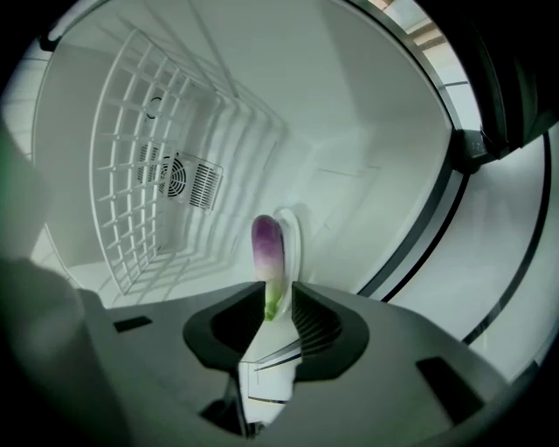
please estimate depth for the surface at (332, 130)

16.2cm

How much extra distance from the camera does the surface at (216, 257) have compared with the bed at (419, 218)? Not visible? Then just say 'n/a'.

n/a

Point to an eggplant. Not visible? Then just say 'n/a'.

(266, 252)

